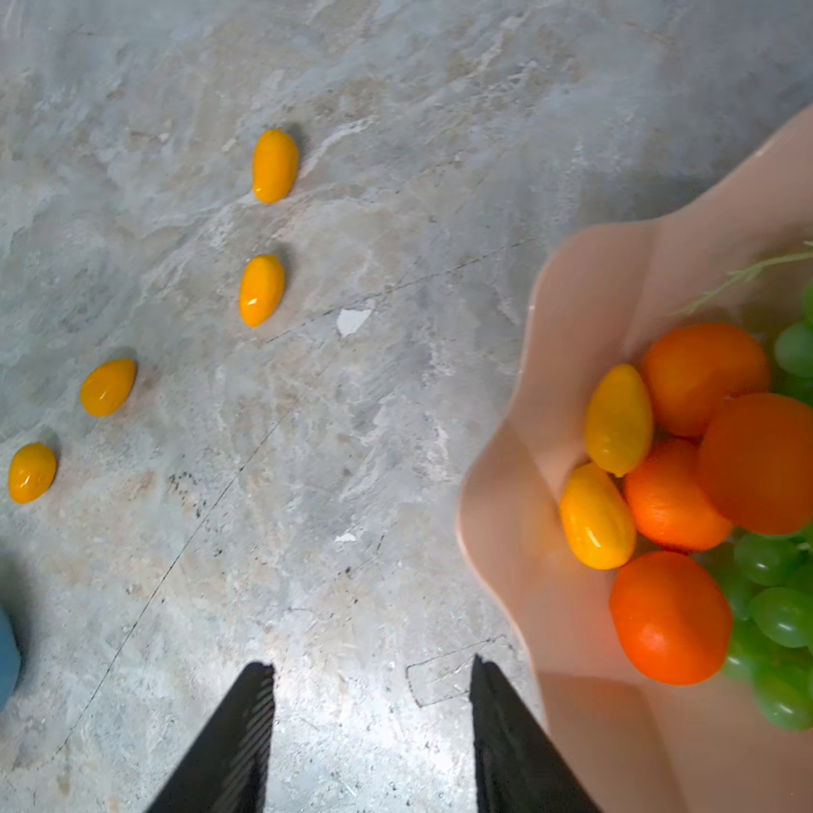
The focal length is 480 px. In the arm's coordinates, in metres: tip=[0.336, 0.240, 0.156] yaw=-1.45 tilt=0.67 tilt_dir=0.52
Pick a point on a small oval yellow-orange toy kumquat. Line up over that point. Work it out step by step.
Small oval yellow-orange toy kumquat: at (618, 427)
Where the gripper would land: (451, 573)
Gap right in the image ≈ 0.070 m
Gap up in the image ≈ 0.059 m
Image right, in the arm's axes = (cos(yaw), sin(yaw)) = (cos(-1.45), sin(-1.45)) = (0.121, -0.993)
Image up, in the arm's axes = (-sin(yaw), cos(yaw)) = (0.993, 0.121)
Move = gap right × image right + gap up × image up = 0.070 × (0.121, -0.993) + 0.059 × (0.993, 0.121) = (0.067, -0.062) m
New position = tip + move = (0.336, 0.240) + (0.067, -0.062) = (0.403, 0.178) m
Distance to move = √(0.067² + (-0.062)²) = 0.091 m
Lined up before moving (within 0.02 m)? 0.091 ≥ 0.02, so no
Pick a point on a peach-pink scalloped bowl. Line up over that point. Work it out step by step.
Peach-pink scalloped bowl: at (693, 773)
Where the gripper would land: (451, 573)
Gap right in the image ≈ 0.087 m
Gap up in the image ≈ -0.053 m
Image right, in the arm's axes = (cos(yaw), sin(yaw)) = (cos(-1.45), sin(-1.45)) = (0.121, -0.993)
Image up, in the arm's axes = (-sin(yaw), cos(yaw)) = (0.993, 0.121)
Move = gap right × image right + gap up × image up = 0.087 × (0.121, -0.993) + (-0.053) × (0.993, 0.121) = (-0.042, -0.093) m
New position = tip + move = (0.336, 0.240) + (-0.042, -0.093) = (0.294, 0.147) m
Distance to move = √((-0.042)² + (-0.093)²) = 0.102 m
Lined up before moving (within 0.02 m)? 0.102 ≥ 0.02, so no
